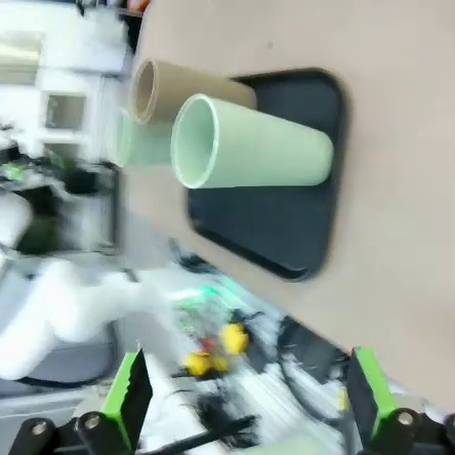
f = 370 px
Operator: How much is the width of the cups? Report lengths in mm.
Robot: 74
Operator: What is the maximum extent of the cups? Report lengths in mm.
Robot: 174
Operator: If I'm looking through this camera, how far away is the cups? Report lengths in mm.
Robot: 320
